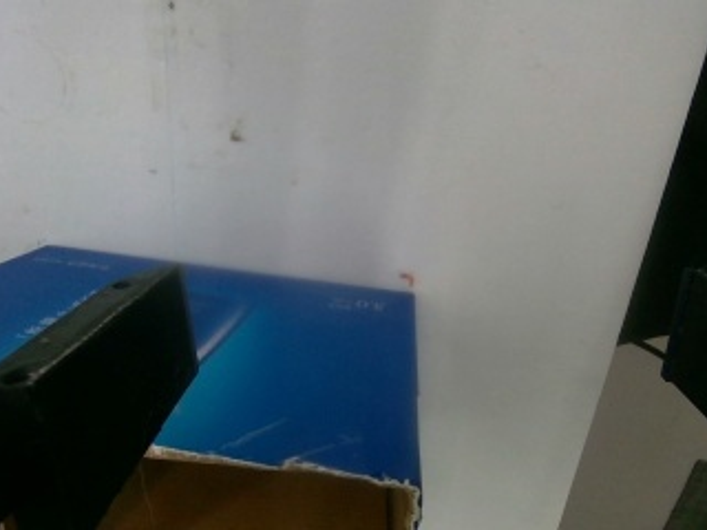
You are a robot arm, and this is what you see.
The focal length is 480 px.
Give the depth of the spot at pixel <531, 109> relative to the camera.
268 millimeters
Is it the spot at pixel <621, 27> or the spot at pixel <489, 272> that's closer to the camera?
The spot at pixel <621, 27>
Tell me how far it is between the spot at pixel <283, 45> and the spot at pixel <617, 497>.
1406 millimeters
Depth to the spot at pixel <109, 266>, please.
301 millimeters
